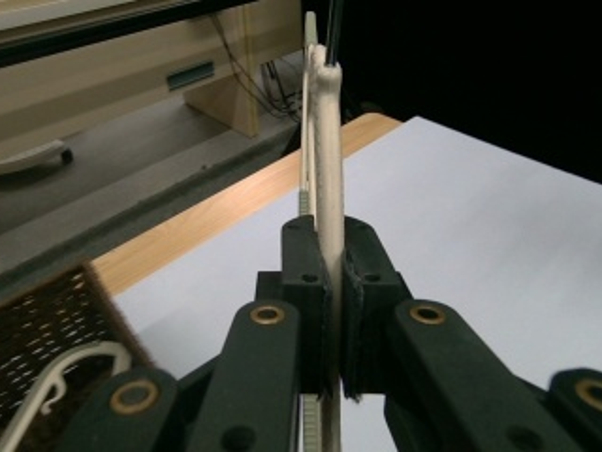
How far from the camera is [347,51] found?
156.9 centimetres

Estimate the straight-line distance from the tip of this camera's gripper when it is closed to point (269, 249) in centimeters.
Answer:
40.1

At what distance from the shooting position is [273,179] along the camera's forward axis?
25.95 inches

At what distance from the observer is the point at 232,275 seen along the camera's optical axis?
1.575 feet

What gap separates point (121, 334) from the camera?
0.311m

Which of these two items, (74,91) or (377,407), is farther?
(74,91)

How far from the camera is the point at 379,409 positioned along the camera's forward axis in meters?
0.362

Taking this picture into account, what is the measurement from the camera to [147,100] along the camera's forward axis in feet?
4.856

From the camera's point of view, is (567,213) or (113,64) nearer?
(567,213)

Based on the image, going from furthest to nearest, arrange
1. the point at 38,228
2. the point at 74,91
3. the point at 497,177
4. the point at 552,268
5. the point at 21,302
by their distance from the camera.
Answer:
the point at 38,228 → the point at 74,91 → the point at 497,177 → the point at 552,268 → the point at 21,302

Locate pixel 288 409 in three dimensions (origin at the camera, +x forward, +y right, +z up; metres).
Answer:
(0.051, -0.002, -0.023)

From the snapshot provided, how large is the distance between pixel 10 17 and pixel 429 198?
118.3 cm

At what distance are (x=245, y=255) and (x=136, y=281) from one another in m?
0.139

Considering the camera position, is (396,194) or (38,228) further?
(38,228)

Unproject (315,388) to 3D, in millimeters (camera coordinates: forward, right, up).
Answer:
(79, 3, -32)

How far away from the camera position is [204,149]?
183.4 cm

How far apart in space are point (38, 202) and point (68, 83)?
55.1cm

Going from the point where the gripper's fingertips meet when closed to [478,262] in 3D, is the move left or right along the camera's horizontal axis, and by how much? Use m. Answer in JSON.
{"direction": "right", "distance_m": 0.207}

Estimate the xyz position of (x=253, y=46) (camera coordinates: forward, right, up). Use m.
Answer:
(1.694, -0.202, 0.751)

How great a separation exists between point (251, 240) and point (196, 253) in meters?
0.071

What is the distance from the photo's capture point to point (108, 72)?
1330 mm

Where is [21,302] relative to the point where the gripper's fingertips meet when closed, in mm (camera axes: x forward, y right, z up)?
(196, -225, -53)

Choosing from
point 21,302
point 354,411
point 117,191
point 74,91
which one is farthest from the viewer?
point 117,191

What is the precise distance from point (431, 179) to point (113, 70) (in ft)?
3.880

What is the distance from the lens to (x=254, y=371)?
0.190ft

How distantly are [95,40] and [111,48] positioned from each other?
0.390m

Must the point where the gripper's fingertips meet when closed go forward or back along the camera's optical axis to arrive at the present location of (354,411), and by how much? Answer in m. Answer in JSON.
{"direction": "forward", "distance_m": 0.247}
